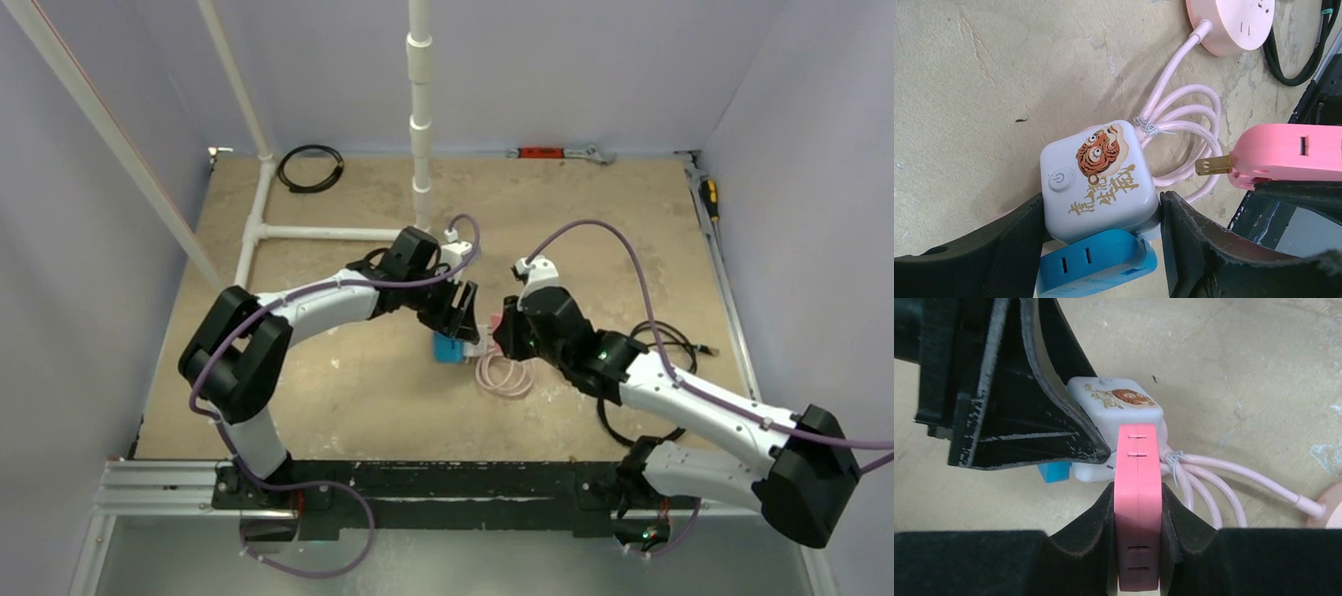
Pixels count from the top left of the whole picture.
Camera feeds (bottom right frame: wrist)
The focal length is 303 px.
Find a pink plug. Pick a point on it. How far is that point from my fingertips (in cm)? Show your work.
Where the fingertips would meet: at (1139, 487), depth ≈ 14.8 cm
Pink plug: at (1138, 492), depth ≈ 10.2 cm
Forward = object depth - fingertip depth = 10.2 - 14.8 = -4.6 cm
Right of the fingertips ≈ 0.0 cm
Down from the fingertips ≈ -0.6 cm
Total distance = sqrt(forward^2 + right^2 + down^2) = sqrt((-4.6)^2 + 0.0^2 + (-0.6)^2) = 4.6 cm
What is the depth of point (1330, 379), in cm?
23.9
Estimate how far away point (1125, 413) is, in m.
0.19
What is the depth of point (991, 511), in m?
0.30
